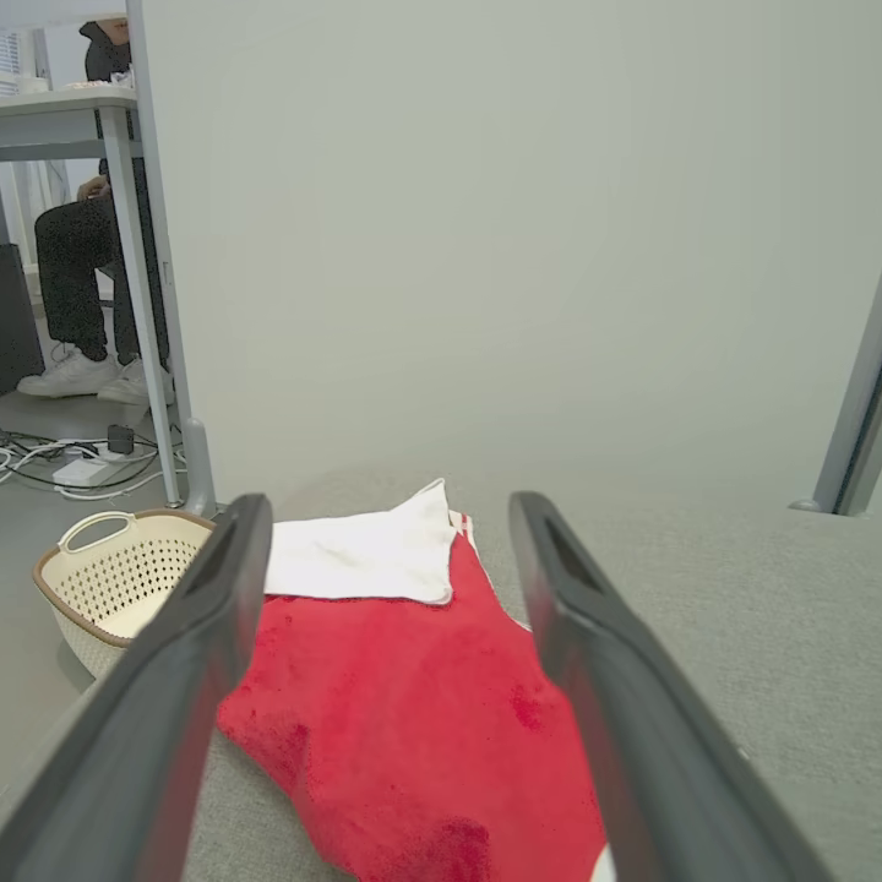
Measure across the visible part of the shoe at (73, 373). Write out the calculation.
Physical span ≈ 33.5 cm
Endpoints: (21, 379), (119, 369)
Span in the image = √((119 - 21)² + (379 - 369)²) = 99 px
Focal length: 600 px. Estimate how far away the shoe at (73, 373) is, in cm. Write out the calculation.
Depth = focal length × physical span / span in the image = 600 × 33.5 / 99 = 203.0 cm
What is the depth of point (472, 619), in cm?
29.7
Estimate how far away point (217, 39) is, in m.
0.80
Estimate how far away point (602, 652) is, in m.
0.07
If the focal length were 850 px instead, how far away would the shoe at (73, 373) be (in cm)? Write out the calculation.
Depth = focal length × physical span / span in the image = 850 × 33.5 / 99 = 287.6 cm
